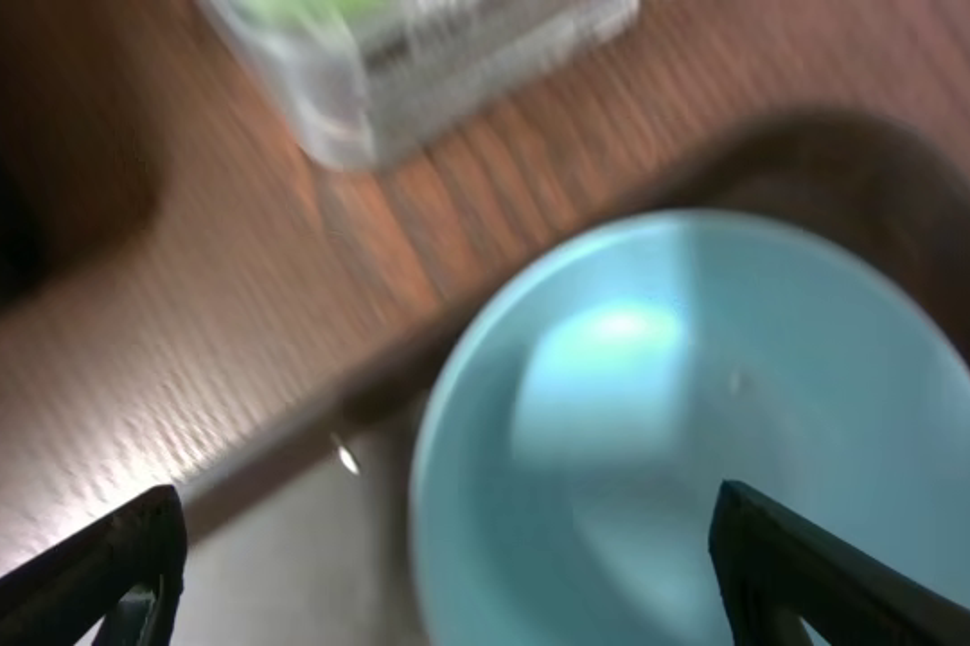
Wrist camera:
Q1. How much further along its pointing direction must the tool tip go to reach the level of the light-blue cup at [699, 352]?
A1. About 2.8 in along the axis.

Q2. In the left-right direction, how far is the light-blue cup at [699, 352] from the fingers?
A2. 2.7 in right.

